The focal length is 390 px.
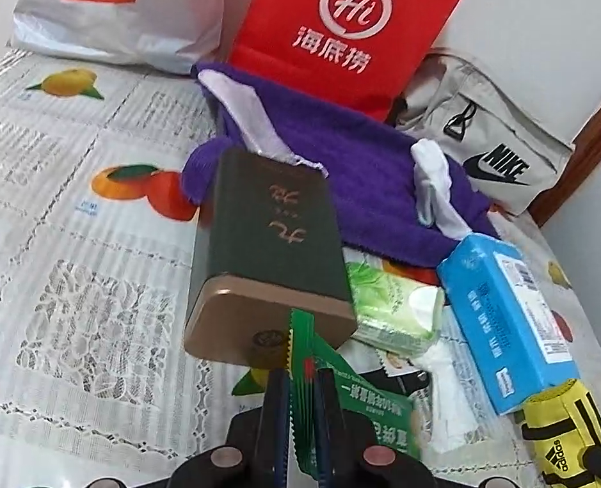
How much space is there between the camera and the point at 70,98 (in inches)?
12.35

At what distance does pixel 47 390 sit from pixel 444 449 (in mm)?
247

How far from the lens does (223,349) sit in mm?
201

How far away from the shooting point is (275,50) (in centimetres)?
45.2

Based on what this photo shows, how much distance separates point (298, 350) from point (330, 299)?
6.5cm

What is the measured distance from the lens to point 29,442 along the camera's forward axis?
129 mm

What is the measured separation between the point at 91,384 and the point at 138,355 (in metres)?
0.03

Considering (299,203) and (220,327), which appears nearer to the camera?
(220,327)

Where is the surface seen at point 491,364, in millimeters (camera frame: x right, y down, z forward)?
(162, 99, 292)

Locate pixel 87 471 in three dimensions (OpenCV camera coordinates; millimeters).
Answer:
(-96, 99, 135)

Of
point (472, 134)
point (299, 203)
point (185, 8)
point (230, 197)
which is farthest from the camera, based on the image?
point (472, 134)

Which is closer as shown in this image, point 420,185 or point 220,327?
point 220,327

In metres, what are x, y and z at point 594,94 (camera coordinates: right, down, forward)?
(0.627, -0.339, 0.628)

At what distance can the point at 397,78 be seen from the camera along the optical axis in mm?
480

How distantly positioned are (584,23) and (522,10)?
0.16 m

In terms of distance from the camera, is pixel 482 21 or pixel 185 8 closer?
pixel 185 8

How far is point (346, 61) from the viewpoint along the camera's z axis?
1.512 ft

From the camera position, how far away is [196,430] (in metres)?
0.17

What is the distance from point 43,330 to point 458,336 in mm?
321

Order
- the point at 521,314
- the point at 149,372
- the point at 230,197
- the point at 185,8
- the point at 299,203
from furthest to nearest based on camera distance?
the point at 185,8 → the point at 521,314 → the point at 299,203 → the point at 230,197 → the point at 149,372

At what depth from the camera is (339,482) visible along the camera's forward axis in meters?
0.06

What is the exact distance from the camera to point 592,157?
2.233 feet

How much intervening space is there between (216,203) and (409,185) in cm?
32.0
